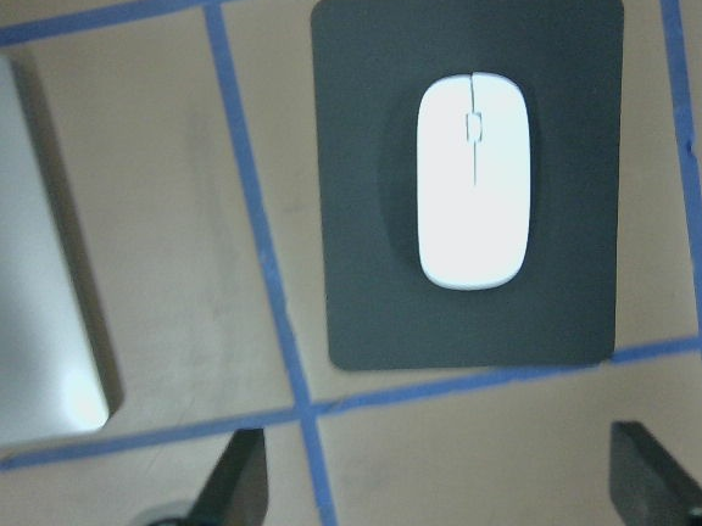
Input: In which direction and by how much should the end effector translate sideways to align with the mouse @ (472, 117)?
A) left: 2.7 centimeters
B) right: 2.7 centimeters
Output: B) right: 2.7 centimeters
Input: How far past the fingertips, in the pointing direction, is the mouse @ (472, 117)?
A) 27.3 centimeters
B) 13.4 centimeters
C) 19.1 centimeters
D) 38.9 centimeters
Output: B) 13.4 centimeters
